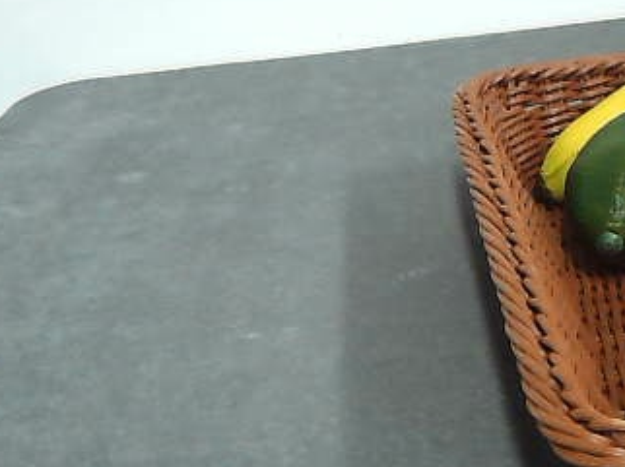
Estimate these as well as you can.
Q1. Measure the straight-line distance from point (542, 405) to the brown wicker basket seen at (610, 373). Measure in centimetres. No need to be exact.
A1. 10

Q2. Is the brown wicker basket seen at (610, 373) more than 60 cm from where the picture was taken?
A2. no

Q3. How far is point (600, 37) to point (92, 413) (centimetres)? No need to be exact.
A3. 49

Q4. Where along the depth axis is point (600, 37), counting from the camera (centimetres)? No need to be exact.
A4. 67

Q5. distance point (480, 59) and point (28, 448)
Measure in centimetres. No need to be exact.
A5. 45

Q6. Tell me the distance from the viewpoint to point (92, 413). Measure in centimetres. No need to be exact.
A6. 34

